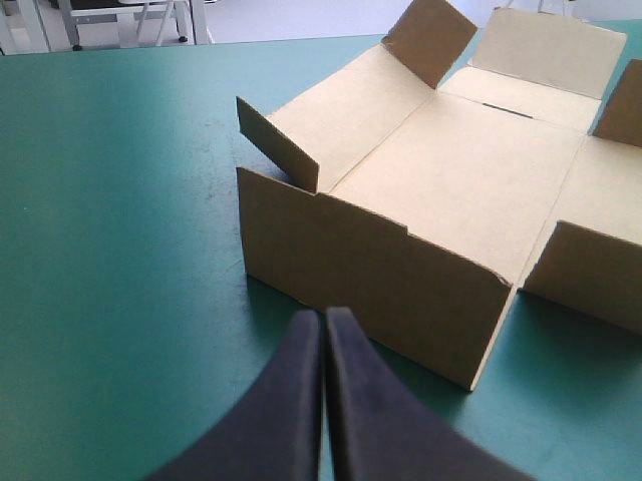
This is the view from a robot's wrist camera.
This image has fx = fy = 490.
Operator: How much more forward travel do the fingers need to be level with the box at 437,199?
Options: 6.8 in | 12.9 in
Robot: 12.9 in
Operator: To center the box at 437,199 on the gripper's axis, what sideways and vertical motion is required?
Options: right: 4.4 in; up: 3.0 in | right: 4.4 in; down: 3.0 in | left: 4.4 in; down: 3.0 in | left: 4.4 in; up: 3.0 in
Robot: right: 4.4 in; down: 3.0 in
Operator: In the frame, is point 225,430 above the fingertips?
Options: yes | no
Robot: no
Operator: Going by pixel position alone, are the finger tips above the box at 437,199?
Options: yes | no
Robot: no
